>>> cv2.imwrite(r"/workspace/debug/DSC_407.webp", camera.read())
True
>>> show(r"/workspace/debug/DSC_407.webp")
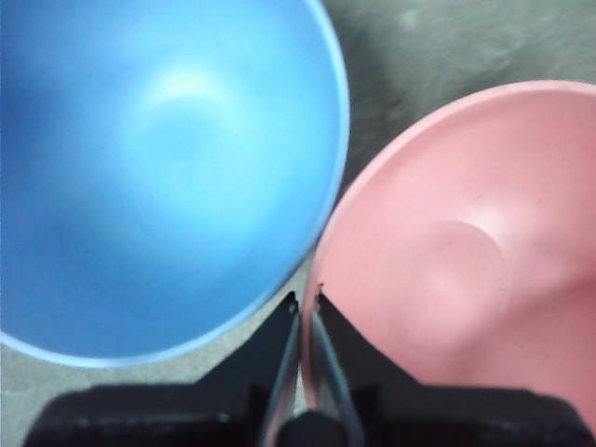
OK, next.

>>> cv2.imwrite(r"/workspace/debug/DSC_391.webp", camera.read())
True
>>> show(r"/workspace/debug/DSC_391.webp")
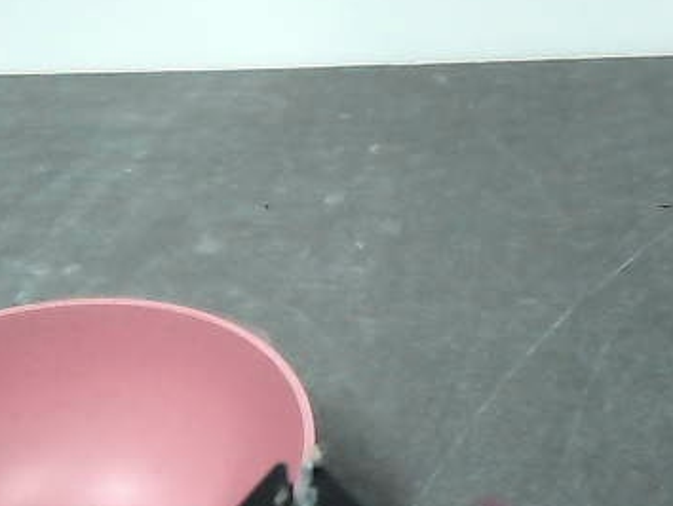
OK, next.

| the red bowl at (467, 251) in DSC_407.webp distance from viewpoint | 18.0 cm |
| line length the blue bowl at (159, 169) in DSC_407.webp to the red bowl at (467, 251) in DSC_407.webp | 14.2 cm |
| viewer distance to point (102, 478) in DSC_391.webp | 26.1 cm |
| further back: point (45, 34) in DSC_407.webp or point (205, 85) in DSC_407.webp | Point (205, 85) in DSC_407.webp |
